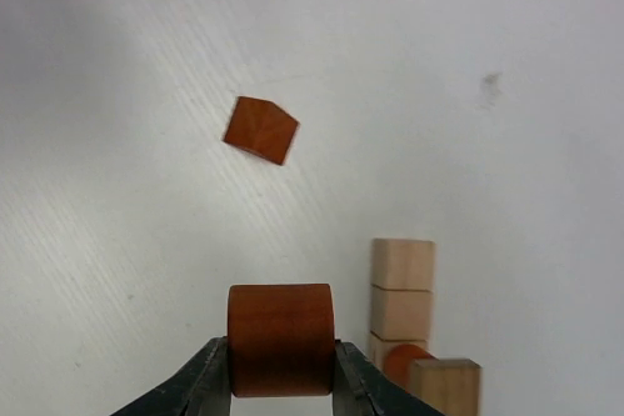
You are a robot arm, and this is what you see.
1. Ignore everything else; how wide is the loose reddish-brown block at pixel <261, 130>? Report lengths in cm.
4.0 cm
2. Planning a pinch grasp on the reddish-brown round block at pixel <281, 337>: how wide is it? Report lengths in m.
0.030 m
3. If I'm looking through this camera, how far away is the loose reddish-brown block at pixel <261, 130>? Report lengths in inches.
11.1 in
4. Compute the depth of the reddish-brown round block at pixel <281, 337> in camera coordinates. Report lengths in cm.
13.6 cm
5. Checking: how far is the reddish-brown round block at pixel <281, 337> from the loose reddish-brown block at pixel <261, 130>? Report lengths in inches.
7.0 in
